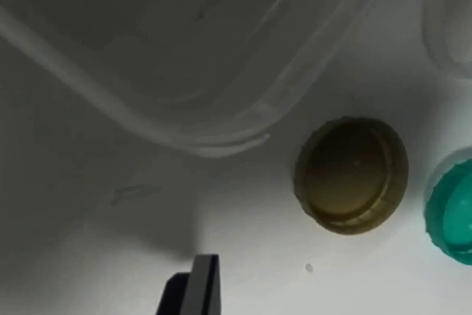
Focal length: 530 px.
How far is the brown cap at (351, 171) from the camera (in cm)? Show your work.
True span ~ 4.0 cm
Endpoints: (351, 118), (351, 234)
Span in pixels = 234 - 118 = 116 px
Distance = focal length * true span / span in pixels = 530 * 4.0 / 116 = 18.3 cm
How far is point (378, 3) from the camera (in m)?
0.176
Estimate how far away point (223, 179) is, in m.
0.173
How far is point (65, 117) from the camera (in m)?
0.153
